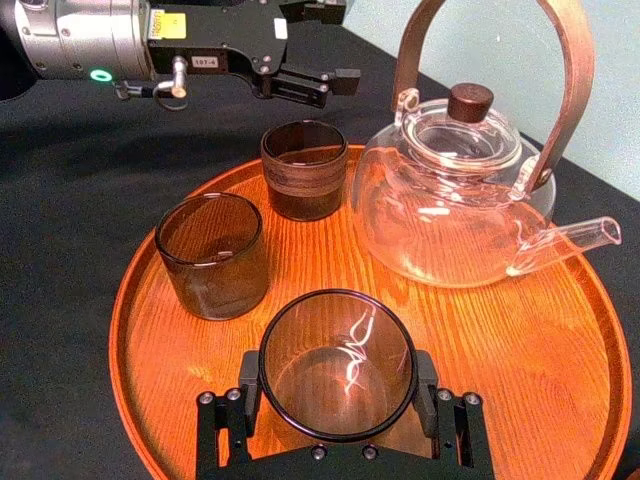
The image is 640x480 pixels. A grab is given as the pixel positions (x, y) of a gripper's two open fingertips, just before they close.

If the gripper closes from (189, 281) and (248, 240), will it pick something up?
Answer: No

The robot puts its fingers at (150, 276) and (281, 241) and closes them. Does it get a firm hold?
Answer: Yes

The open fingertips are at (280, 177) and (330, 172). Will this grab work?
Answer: No

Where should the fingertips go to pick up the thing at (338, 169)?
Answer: [[252, 175], [358, 171]]

